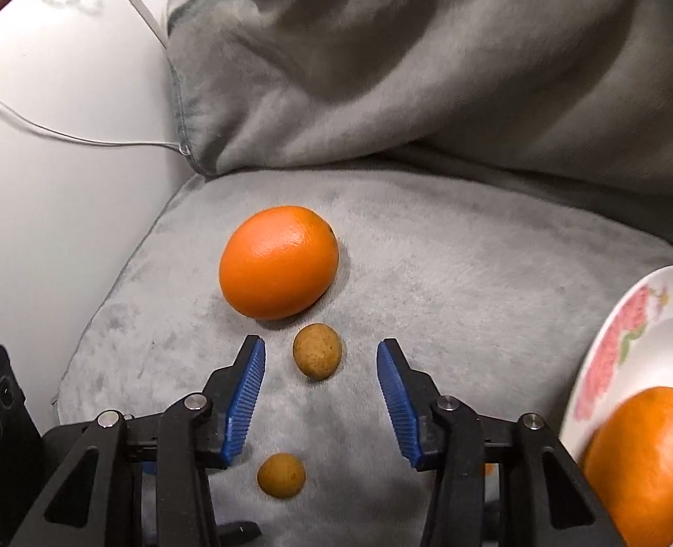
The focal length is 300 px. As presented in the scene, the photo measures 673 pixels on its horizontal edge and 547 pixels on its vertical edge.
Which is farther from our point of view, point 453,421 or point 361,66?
point 361,66

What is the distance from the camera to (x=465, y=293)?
0.16 m

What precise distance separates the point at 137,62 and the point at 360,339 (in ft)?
1.27

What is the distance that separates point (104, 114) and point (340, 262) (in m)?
0.32

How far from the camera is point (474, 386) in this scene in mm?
130

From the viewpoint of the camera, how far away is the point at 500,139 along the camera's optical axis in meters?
0.15

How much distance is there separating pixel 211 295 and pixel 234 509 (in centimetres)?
16.2

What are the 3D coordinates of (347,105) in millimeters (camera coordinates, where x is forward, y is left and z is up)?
(199, -10, 124)

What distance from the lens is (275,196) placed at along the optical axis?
0.26m

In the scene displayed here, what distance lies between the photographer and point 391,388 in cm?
9.9

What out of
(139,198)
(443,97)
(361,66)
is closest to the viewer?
(443,97)

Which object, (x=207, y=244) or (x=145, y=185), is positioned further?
(x=145, y=185)

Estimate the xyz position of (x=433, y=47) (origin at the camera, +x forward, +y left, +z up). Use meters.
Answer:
(0.128, -0.057, 0.126)

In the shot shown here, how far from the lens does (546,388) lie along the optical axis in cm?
11.4

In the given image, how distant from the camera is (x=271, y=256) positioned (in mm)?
155

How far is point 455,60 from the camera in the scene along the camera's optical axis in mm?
121

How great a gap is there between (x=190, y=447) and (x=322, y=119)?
23.2 cm

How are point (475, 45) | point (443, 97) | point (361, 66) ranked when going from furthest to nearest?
point (361, 66), point (443, 97), point (475, 45)

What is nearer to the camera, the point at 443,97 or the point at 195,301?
the point at 443,97

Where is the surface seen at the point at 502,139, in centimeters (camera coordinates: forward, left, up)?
(15.4, -10.5, 8.3)

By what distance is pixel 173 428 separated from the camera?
0.06 m

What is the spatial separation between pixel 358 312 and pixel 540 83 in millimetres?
166

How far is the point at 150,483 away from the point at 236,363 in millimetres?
171
